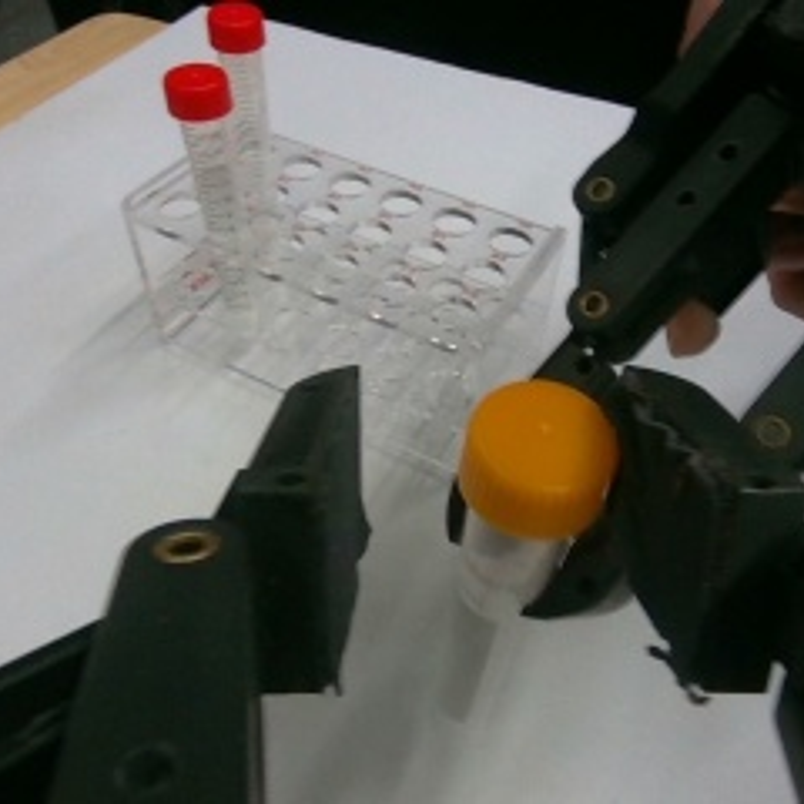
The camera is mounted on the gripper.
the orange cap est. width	0.8 inches
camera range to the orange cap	3.9 inches
